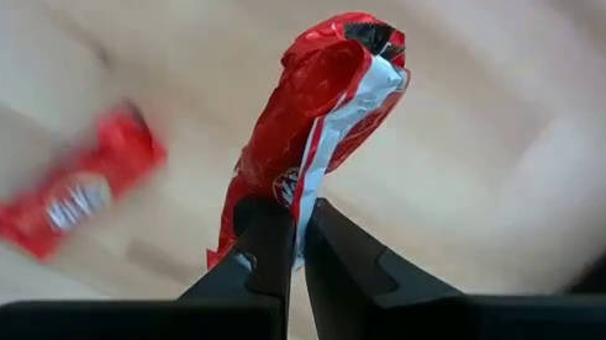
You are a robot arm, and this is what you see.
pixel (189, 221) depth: 7.8 in
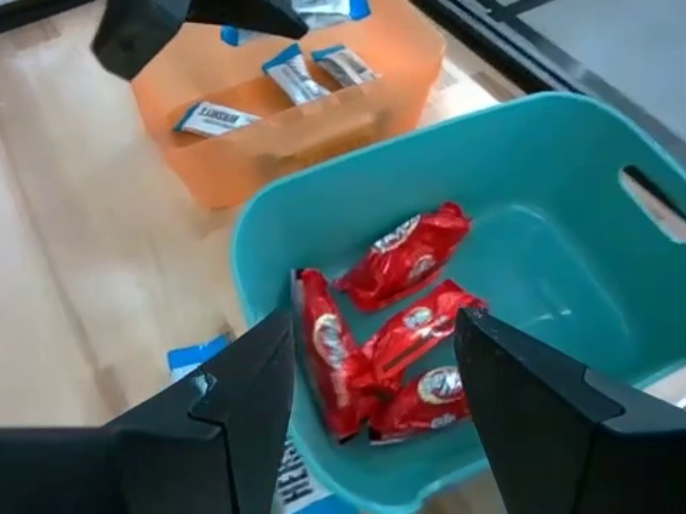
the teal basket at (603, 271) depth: 10.3 in
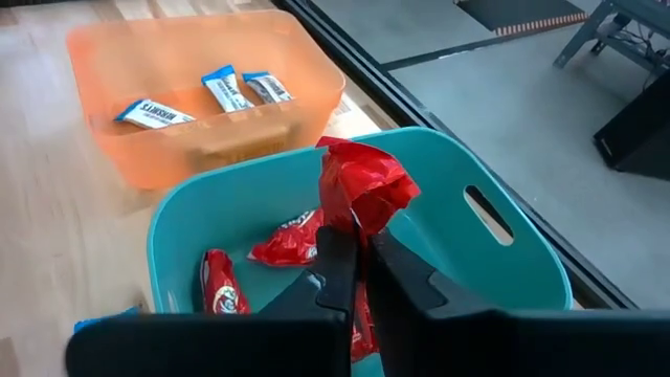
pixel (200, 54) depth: 12.6 in
